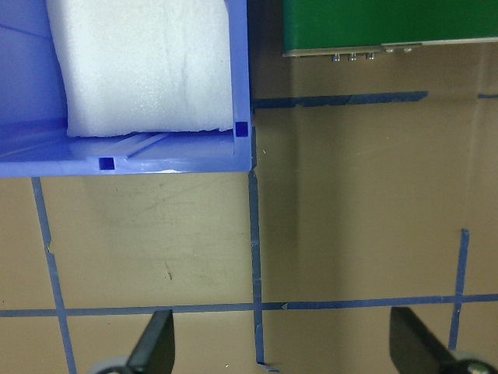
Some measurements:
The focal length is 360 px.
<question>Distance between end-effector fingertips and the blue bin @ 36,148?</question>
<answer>approx. 25.8 centimetres</answer>
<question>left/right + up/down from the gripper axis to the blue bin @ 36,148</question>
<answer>left by 19.5 centimetres and up by 7.4 centimetres</answer>
